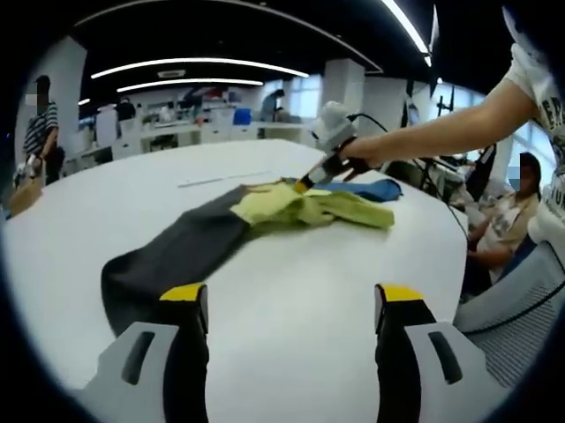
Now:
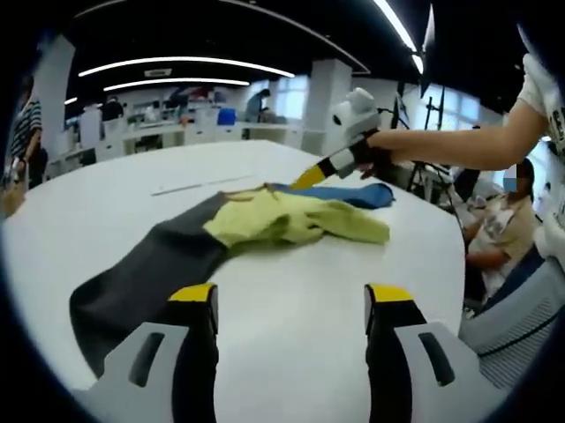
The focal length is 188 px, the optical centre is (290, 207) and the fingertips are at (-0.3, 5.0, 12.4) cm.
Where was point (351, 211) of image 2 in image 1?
[360, 201]
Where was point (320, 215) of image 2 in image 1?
[332, 204]
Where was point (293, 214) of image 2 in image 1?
[308, 203]
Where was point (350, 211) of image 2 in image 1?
[358, 201]
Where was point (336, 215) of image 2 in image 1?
[346, 204]
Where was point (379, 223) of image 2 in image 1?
[384, 210]
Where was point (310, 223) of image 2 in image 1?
[322, 210]
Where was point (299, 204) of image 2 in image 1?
[313, 195]
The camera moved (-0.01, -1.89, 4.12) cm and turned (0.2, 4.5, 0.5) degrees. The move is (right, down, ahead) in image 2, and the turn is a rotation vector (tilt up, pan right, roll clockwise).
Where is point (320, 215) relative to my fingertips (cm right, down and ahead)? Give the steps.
Match in image 1: (332, 204)
Lens distortion: small
Corrected for the turn = (332, 204) rotated by (-0.2, -4.5, -0.5) degrees = (317, 204)
Disparity in y = 204 - 215 = -11 px
Pixels from centre = 204 - 207 = -3 px
Depth = (focal length * move down - pixels from centre * move ahead) / disparity = (188 * (-1.89) - (-3) * 4.12) / (-11) = (-355.32 - (-12.36)) / (-11) = -342.96 / (-11) = 31.2 cm
Right of the camera ~ 5.2 cm
Down from the camera ~ 1.3 cm
From the fingertips = (right, down, depth) - fingertips = (5.2, 1.3, 31.2) - (-0.3, 5.0, 12.4) = (5.5, -3.7, 18.8) cm
Would the fingertips close on that exact spot? no
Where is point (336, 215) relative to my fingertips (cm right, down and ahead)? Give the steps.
Match in image 1: (346, 204)
Lens distortion: small
Corrected for the turn = (346, 204) rotated by (-0.2, -4.5, -0.5) degrees = (330, 204)
Disparity in y = 204 - 215 = -11 px
Pixels from centre = 204 - 207 = -3 px
Depth = (focal length * move down - pixels from centre * move ahead) / disparity = (188 * (-1.89) - (-3) * 4.12) / (-11) = (-355.32 - (-12.36)) / (-11) = -342.96 / (-11) = 31.2 cm
Right of the camera ~ 7.9 cm
Down from the camera ~ 1.3 cm
From the fingertips = (right, down, depth) - fingertips = (7.9, 1.3, 31.2) - (-0.3, 5.0, 12.4) = (8.2, -3.7, 18.8) cm
Would the fingertips close on that exact spot? no
